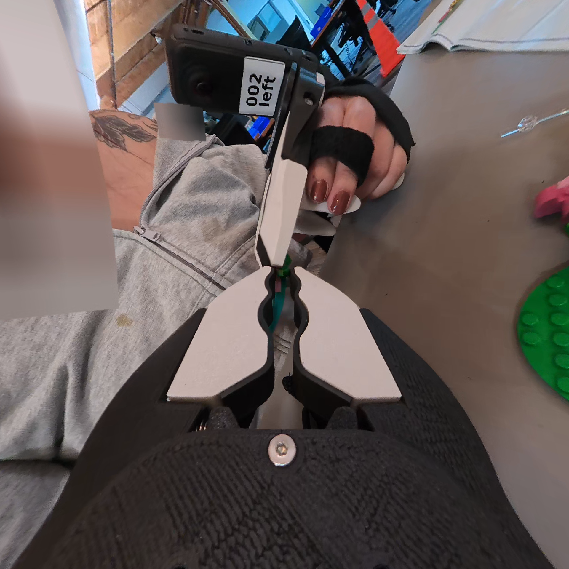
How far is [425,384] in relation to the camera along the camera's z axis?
67 millimetres

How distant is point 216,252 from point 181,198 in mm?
70

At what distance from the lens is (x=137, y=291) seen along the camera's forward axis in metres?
0.208

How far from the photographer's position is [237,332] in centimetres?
8.4

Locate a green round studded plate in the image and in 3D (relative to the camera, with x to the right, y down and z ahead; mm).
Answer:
(548, 332), at (98, 18, 89)

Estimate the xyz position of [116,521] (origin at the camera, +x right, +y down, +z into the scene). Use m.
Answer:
(-0.029, 0.040, 0.041)

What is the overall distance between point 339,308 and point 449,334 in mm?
65

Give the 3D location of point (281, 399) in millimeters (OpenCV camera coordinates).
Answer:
(-2, 89, 186)

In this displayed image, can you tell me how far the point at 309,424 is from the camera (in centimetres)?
15.3

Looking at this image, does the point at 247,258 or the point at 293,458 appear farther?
the point at 247,258

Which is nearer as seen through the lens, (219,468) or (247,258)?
(219,468)

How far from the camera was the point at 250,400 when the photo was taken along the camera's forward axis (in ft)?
0.232

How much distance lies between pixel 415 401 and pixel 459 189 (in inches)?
6.17

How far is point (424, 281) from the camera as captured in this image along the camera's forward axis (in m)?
0.143

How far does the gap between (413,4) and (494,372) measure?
16.915 ft

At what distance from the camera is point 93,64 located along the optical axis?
346.3cm

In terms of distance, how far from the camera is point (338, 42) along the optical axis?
3541 millimetres

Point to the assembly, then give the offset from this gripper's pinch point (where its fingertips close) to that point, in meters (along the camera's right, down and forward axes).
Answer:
(283,272), offset (0.000, 0.001, -0.010)

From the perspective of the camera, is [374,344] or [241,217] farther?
[241,217]
